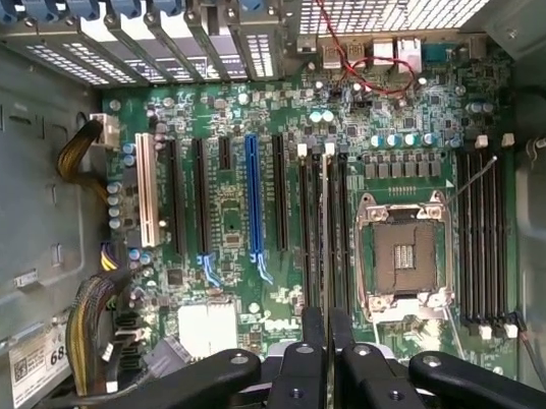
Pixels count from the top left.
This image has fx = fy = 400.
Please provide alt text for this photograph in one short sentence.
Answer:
A black gripper reaches over a green motherboard inside an open computer case.
Find the depth of the empty processor socket at (406,252). I need it in cm. Return JSON.
Answer:
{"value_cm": 31.2}
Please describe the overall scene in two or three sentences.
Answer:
The photograph looks into an open metal computer case containing a green circuit board with expansion slots, memory slots and a processor socket in a metal frame. Bundled cables run along the left side, and a thin red wire lies near the top. The black jaws of a gripper extend into view from the bottom edge.
Which object has the greater depth, the point at (253,207) or point (91,306)? Return JSON.
Answer:
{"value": "point at (253,207)"}
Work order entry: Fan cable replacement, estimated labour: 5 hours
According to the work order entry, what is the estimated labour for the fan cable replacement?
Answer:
5 hours
How far is the point at (323,233) from me, looking through this camera? I need it in cm. Return JSON.
Answer:
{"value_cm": 30.6}
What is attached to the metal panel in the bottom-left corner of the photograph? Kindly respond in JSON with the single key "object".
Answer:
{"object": "printed white label"}
